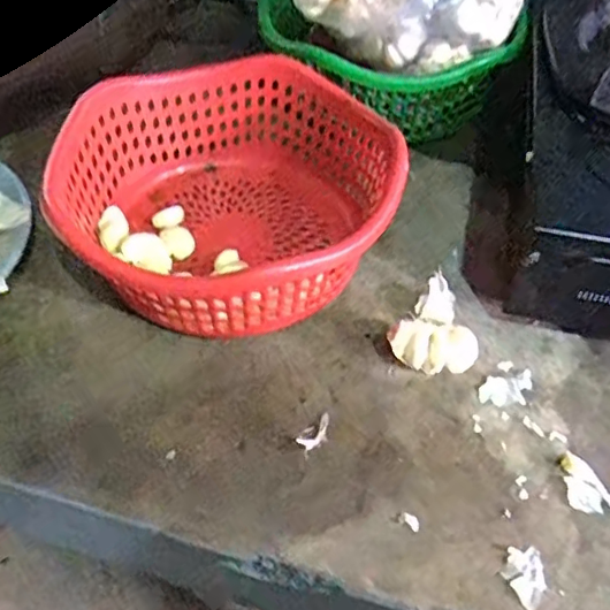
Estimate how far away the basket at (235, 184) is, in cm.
44.4
